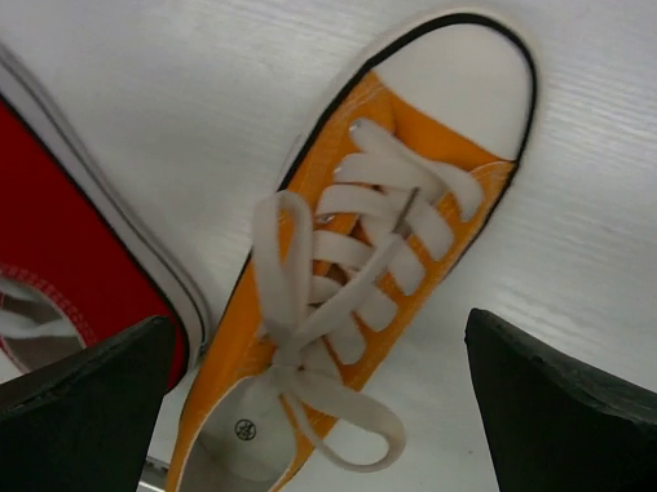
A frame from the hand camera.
How far away from the viewer does pixel (634, 186) sit? Tell me briefly.
8.5 inches from the camera.
How far away from the viewer does pixel (87, 70) sit? Tell me briefly.
9.7 inches from the camera.
How far away from the viewer does pixel (647, 393) sit? Tell me briefly.
3.3 inches from the camera.
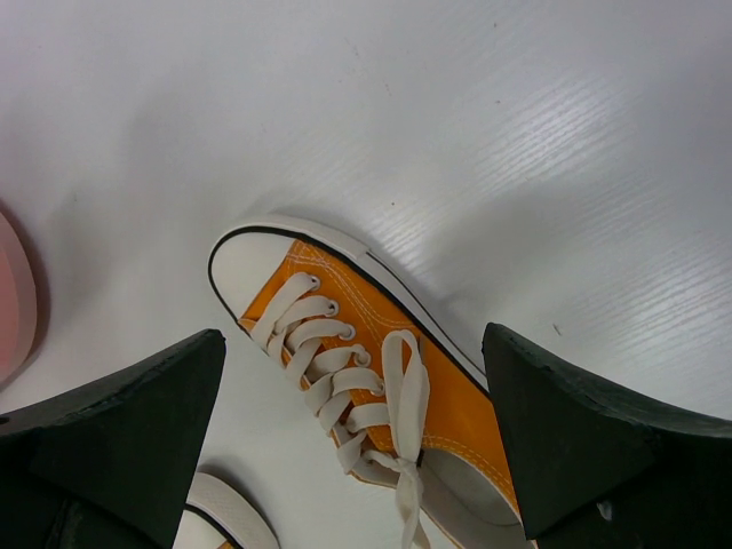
How far away from the viewer does pixel (81, 65) sit? Tell me briefly.
12.9 inches from the camera.
How far away from the viewer does pixel (623, 190) sit? Tell me briefly.
8.9 inches from the camera.
How far away from the viewer does pixel (172, 458) sit? Tell me briefly.
4.3 inches from the camera.
